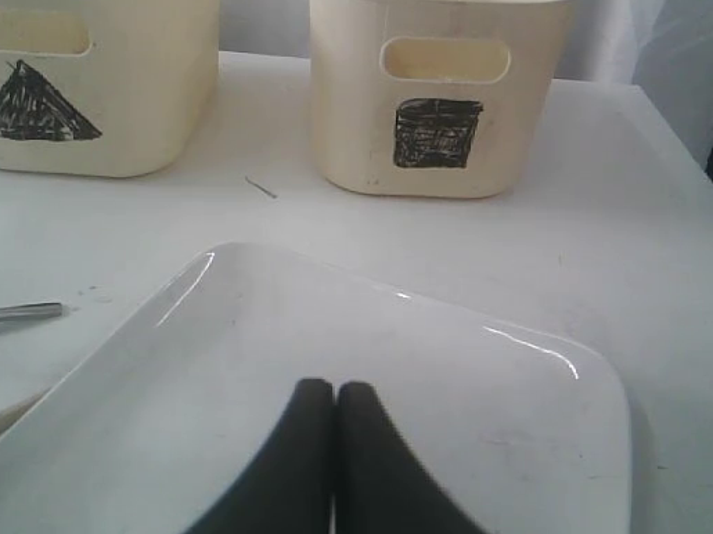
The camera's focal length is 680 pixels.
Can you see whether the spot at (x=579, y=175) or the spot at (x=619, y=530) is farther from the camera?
the spot at (x=579, y=175)
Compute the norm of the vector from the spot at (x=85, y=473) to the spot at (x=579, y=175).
432 millimeters
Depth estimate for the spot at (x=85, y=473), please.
303 millimeters
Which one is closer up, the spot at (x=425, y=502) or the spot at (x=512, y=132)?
the spot at (x=425, y=502)
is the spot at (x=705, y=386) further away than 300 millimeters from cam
yes
